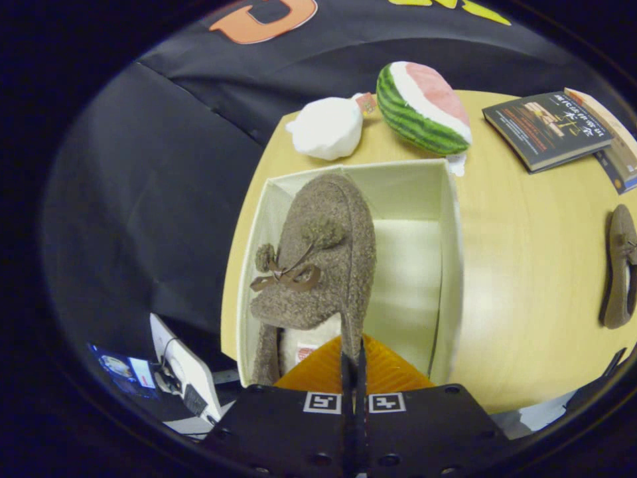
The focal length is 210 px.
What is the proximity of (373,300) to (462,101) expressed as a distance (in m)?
0.54

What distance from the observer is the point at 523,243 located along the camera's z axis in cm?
20.1

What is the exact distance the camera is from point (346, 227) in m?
0.14

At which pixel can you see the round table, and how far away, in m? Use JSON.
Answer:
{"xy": [527, 299], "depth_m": 0.175}

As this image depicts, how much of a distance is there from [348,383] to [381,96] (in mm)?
420

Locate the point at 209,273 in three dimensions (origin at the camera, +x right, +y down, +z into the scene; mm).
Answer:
(-523, 176, 903)

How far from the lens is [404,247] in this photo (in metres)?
0.28

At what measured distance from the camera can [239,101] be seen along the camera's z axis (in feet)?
2.05

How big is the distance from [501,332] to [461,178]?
28.7 cm

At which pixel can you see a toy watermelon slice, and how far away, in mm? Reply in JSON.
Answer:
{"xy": [423, 109], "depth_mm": 227}

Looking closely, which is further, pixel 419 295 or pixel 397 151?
pixel 397 151

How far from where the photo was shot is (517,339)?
16.2 cm

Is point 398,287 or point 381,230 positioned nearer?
point 398,287

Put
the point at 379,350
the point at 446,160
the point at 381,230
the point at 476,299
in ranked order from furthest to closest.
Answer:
the point at 381,230
the point at 476,299
the point at 446,160
the point at 379,350

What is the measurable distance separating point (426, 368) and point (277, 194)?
0.33 metres

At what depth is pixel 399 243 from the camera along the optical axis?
286 mm

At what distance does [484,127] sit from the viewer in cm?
27.4

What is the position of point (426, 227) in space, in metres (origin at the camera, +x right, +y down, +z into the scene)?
(0.152, -0.020, 0.275)

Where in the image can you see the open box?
[450, 265]

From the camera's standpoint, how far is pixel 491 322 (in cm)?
19.6
